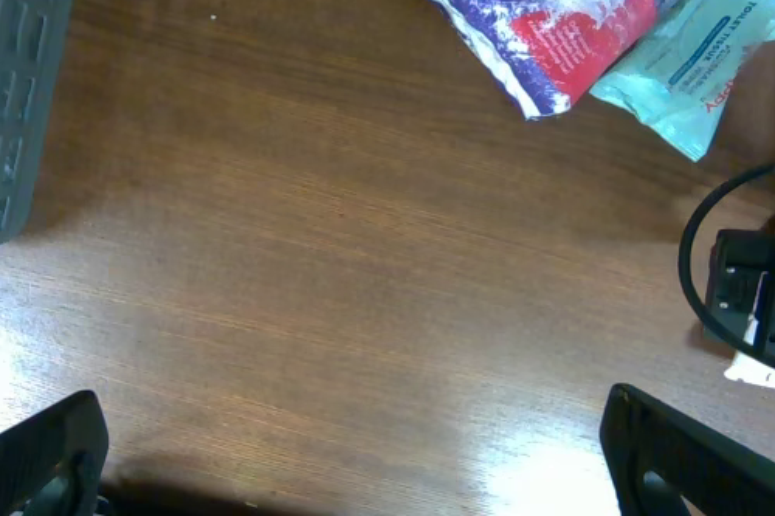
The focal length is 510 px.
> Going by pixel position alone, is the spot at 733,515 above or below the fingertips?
below
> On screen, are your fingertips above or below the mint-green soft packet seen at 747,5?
below
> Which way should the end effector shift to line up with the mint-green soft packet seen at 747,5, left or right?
right
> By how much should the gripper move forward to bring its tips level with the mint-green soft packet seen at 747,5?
26.7 cm
